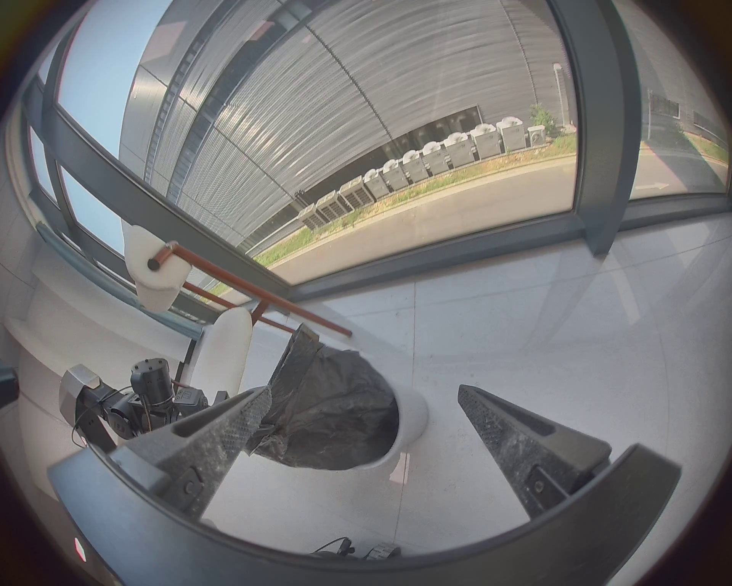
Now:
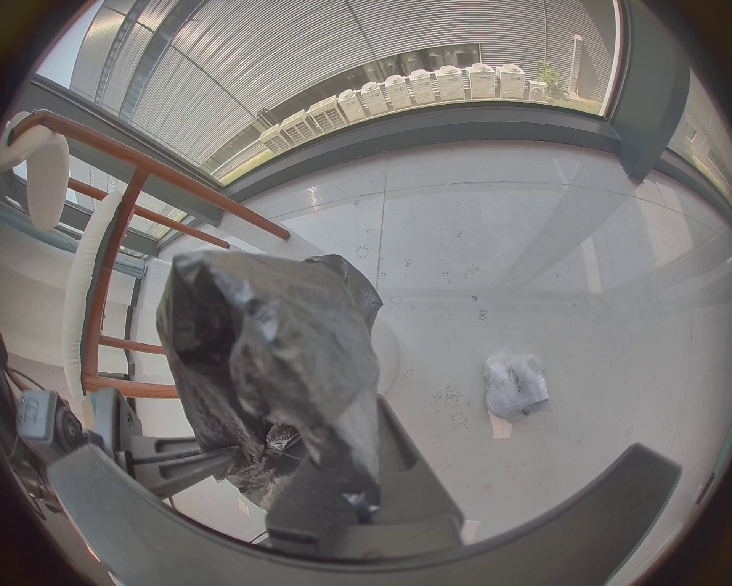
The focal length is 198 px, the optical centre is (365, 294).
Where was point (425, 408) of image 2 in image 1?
[446, 444]
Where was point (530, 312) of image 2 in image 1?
[507, 380]
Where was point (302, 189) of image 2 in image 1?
[355, 300]
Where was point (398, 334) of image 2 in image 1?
[427, 399]
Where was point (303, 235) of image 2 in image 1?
[361, 334]
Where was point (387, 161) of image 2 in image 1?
[414, 282]
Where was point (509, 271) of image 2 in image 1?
[492, 356]
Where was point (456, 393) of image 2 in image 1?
[464, 433]
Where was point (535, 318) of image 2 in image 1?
[510, 383]
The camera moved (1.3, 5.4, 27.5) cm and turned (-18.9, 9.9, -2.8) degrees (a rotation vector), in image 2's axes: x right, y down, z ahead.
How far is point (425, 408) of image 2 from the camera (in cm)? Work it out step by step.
Match in image 1: (446, 444)
Lens distortion: too large to triangulate
Depth ≈ 30.5 cm
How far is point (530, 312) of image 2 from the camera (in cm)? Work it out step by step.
Match in image 1: (507, 380)
Lens distortion: too large to triangulate
Depth ≈ 27.0 cm
